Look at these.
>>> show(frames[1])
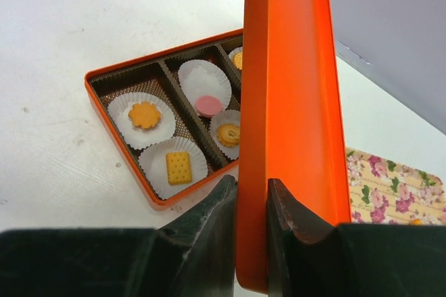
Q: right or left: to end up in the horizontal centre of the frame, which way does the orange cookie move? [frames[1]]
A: right
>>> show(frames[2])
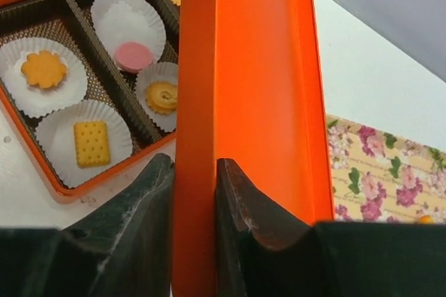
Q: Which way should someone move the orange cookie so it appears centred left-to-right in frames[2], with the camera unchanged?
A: right
